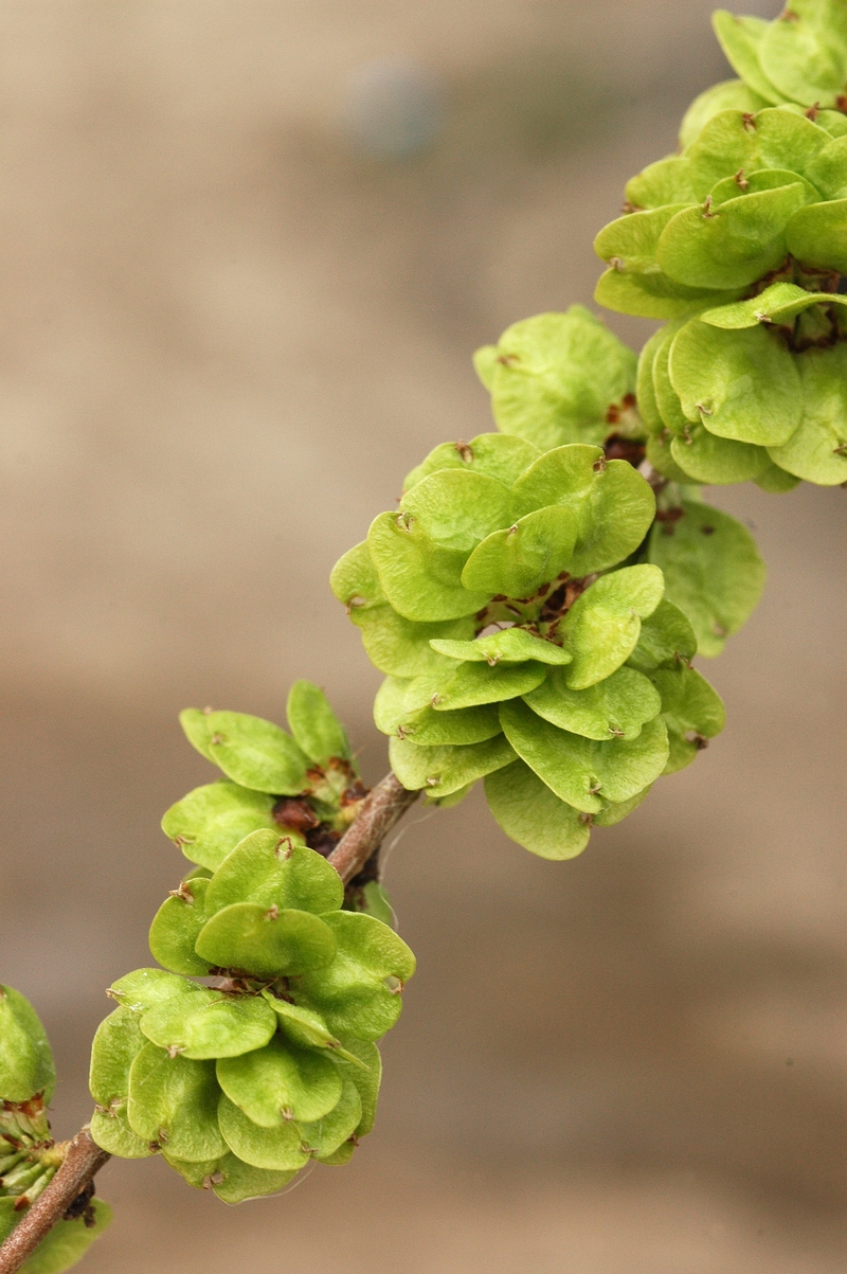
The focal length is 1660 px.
**Question:** Camera-to-green winged seed at <586, 758> range?
**Answer:** Maybe 0.133 metres.

**Question:** Tell me the distance from the viewpoint to the thin side twig at <371, 827>.
**Answer:** The thin side twig at <371, 827> sits about 0.147 metres away.

**Question:** Where along the depth axis is the cluster of green samara at <263, 965>, counting from the camera?
**Answer:** I'd say 0.132 metres.

**Question:** depth of the surface at <366, 988>
**Answer:** Depth: 0.133 metres.

**Question:** The surface at <677, 637>: less than 0.095 metres from camera? (yes/no)
**Answer:** no

**Question:** How far off is the cluster of green samara at <263, 965> from the green winged seed at <586, 758>?
**Answer:** Best guess: 0.030 metres.

**Question:** From this vantage point, how far off is the surface at <633, 603>?
**Answer:** Maybe 0.133 metres.

**Question:** i need the depth for the surface at <502, 460>
**Answer:** Its depth is about 0.140 metres.

